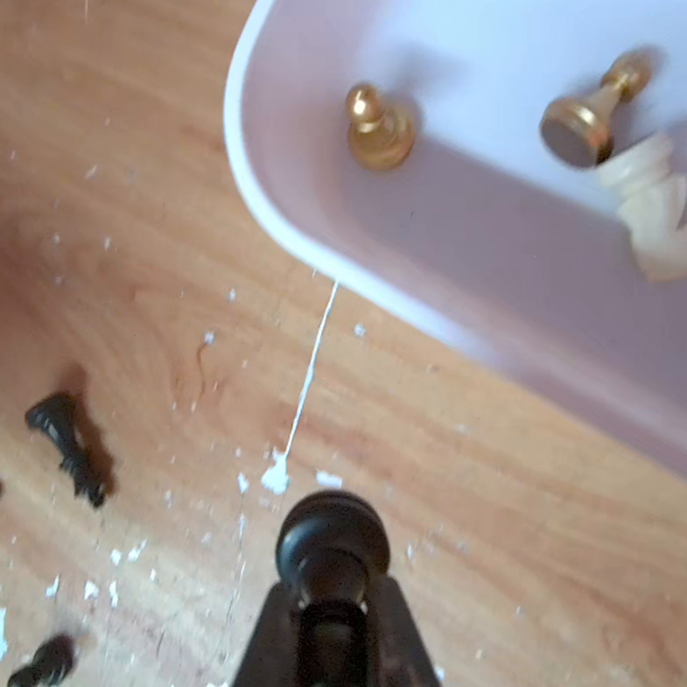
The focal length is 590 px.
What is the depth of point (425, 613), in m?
0.204
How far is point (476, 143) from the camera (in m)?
0.219
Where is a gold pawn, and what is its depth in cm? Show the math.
Pixel: (377, 128)
Opposite edges: (362, 166), (390, 96)
Span in pixels = √((390 - 362)² + (166 - 96)²) = 75 px
Real span ≈ 2.6 cm
Distance = focal length · real span / span in pixels = 590 · 2.6 / 75 = 20.5 cm
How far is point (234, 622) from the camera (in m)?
0.222
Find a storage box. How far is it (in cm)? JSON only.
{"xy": [253, 165], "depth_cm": 17.2}
